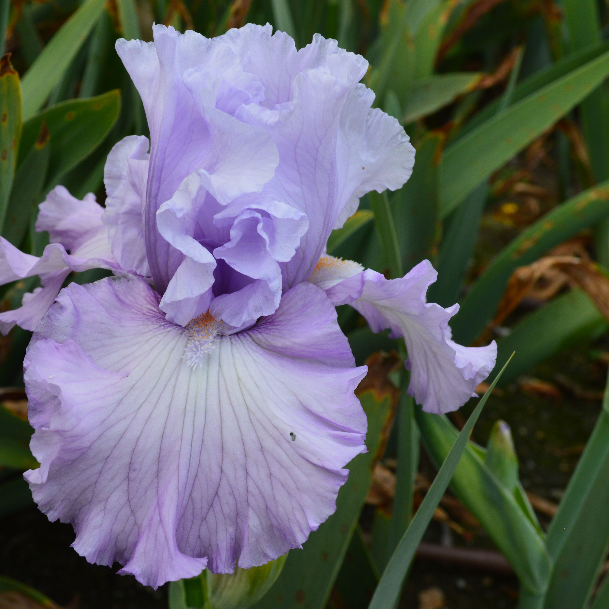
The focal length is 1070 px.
Of the green bud sheath at pixel 502,455 and the bearded iris bloom, the more remote from the camera is the green bud sheath.
The spot at pixel 135,400 has a depth from the camera of 279 mm.
From where the picture was taken, the spot at pixel 180,74 is about 295 mm away.
Of the two, the spot at pixel 233,368 and the spot at pixel 66,150, the farther is the spot at pixel 66,150.
